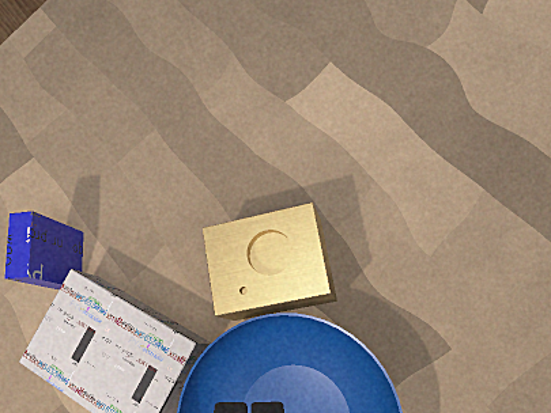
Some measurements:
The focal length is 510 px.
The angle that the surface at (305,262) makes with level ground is 0°.
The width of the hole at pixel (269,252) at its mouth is 0.032 metres.
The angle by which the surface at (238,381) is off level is 27°.
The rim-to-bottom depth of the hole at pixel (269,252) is 0.008 metres.
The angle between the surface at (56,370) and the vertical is 90°.
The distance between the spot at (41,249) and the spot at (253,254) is 0.160 metres.
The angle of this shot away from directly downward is 20°.
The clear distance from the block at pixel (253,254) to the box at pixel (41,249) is 0.124 metres.
